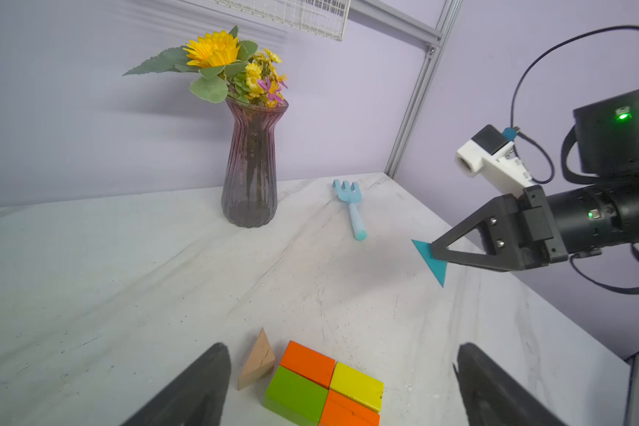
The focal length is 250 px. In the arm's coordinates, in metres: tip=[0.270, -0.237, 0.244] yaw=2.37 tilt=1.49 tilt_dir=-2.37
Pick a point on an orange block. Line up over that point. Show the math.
Orange block: at (349, 421)
Where the gripper would land: below the picture
Offset right in the picture ≈ 0.057 m
Offset up in the picture ≈ 0.058 m
Picture right, in the arm's axes = (cos(yaw), sin(yaw)) = (cos(2.37), sin(2.37)) = (-0.717, 0.697)
Picture up, in the arm's axes = (-sin(yaw), cos(yaw)) = (-0.697, -0.717)
Move = offset right · picture right + offset up · picture up = 0.057 · (-0.717, 0.697) + 0.058 · (-0.697, -0.717) = (-0.081, -0.002) m
Target = tip + move = (0.270, -0.237) + (-0.081, -0.002) = (0.189, -0.239) m
Length of the move = √((-0.081)² + (-0.002)²) = 0.081 m
Already lined up (within 0.02 m)? 0.081 ≥ 0.02, so no
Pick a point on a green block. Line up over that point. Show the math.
Green block: at (295, 397)
Where the gripper would land: below the picture
Offset right in the picture ≈ 0.000 m
Offset up in the picture ≈ 0.072 m
Picture right, in the arm's axes = (cos(yaw), sin(yaw)) = (cos(2.37), sin(2.37)) = (-0.717, 0.697)
Picture up, in the arm's axes = (-sin(yaw), cos(yaw)) = (-0.697, -0.717)
Move = offset right · picture right + offset up · picture up = 0.000 · (-0.717, 0.697) + 0.072 · (-0.697, -0.717) = (-0.050, -0.052) m
Target = tip + move = (0.270, -0.237) + (-0.050, -0.052) = (0.220, -0.289) m
Length of the move = √((-0.050)² + (-0.052)²) = 0.072 m
Already lined up (within 0.02 m)? 0.072 ≥ 0.02, so no
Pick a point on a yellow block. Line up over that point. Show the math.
Yellow block: at (351, 383)
Where the gripper would land: below the picture
Offset right in the picture ≈ 0.059 m
Offset up in the picture ≈ 0.093 m
Picture right, in the arm's axes = (cos(yaw), sin(yaw)) = (cos(2.37), sin(2.37)) = (-0.717, 0.697)
Picture up, in the arm's axes = (-sin(yaw), cos(yaw)) = (-0.697, -0.717)
Move = offset right · picture right + offset up · picture up = 0.059 · (-0.717, 0.697) + 0.093 · (-0.697, -0.717) = (-0.107, -0.026) m
Target = tip + move = (0.270, -0.237) + (-0.107, -0.026) = (0.163, -0.263) m
Length of the move = √((-0.107)² + (-0.026)²) = 0.110 m
Already lined up (within 0.02 m)? 0.110 ≥ 0.02, so no
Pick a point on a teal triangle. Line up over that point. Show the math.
Teal triangle: at (432, 260)
Where the gripper would land: below the picture
Offset right in the picture ≈ 0.119 m
Offset up in the picture ≈ 0.160 m
Picture right, in the arm's axes = (cos(yaw), sin(yaw)) = (cos(2.37), sin(2.37)) = (-0.717, 0.697)
Picture up, in the arm's axes = (-sin(yaw), cos(yaw)) = (-0.697, -0.717)
Move = offset right · picture right + offset up · picture up = 0.119 · (-0.717, 0.697) + 0.160 · (-0.697, -0.717) = (-0.197, -0.032) m
Target = tip + move = (0.270, -0.237) + (-0.197, -0.032) = (0.073, -0.269) m
Length of the move = √((-0.197)² + (-0.032)²) = 0.200 m
Already lined up (within 0.02 m)? 0.200 ≥ 0.02, so no
